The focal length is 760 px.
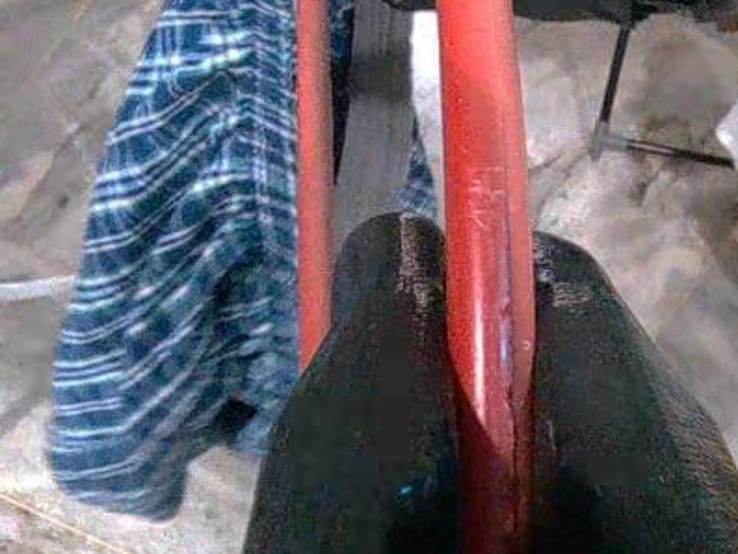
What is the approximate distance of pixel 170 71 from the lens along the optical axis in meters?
0.216

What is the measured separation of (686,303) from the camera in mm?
1097

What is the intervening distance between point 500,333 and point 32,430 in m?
0.974

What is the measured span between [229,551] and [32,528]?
0.214 meters

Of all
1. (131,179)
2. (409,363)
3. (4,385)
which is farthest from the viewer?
(4,385)

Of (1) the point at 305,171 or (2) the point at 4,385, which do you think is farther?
(2) the point at 4,385

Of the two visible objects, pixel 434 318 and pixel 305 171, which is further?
pixel 305 171

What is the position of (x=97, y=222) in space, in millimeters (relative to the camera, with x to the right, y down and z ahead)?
(-84, -17, 240)

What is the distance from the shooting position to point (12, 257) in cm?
111.4

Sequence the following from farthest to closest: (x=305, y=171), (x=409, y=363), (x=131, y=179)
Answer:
(x=131, y=179), (x=305, y=171), (x=409, y=363)

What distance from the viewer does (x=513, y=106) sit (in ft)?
0.238

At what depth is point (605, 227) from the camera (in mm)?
1205

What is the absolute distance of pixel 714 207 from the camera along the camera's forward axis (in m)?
1.245

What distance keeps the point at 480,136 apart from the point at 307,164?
116 millimetres

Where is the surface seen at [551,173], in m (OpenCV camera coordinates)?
(0.318, -0.180, 1.293)

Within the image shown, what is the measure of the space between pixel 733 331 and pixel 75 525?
2.906 ft

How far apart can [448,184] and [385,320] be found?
0.048 ft

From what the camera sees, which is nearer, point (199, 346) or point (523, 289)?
point (523, 289)

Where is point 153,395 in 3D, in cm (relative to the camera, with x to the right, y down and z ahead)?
(-7.3, 4.0, 26.6)

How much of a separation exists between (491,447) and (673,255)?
1200mm

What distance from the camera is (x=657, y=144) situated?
134.2 cm

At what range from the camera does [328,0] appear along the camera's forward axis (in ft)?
0.636

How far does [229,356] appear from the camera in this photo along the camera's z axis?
0.263 m
